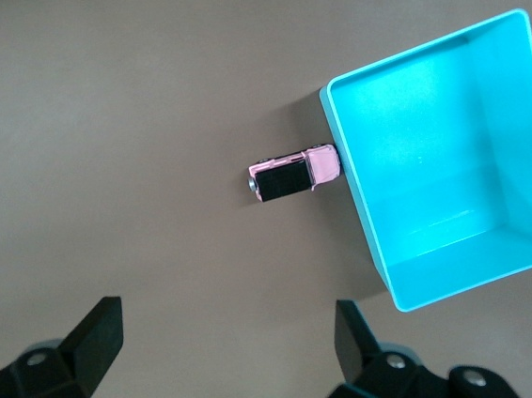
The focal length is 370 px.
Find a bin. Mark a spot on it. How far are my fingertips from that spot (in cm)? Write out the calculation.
Where the fingertips would meet: at (232, 306), depth ≈ 16.4 cm
Bin: at (441, 162), depth ≈ 54.6 cm
Ahead = object depth - fingertip depth = 54.6 - 16.4 = 38.2 cm
Right of the fingertips ≈ 29.0 cm
Down from the fingertips ≈ -7.7 cm
Total distance = sqrt(ahead^2 + right^2 + down^2) = sqrt(38.2^2 + 29.0^2 + (-7.7)^2) = 48.6 cm
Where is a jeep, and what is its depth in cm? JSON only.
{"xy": [292, 174], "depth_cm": 50.0}
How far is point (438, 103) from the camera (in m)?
0.527
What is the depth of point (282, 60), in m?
0.508
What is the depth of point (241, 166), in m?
0.537
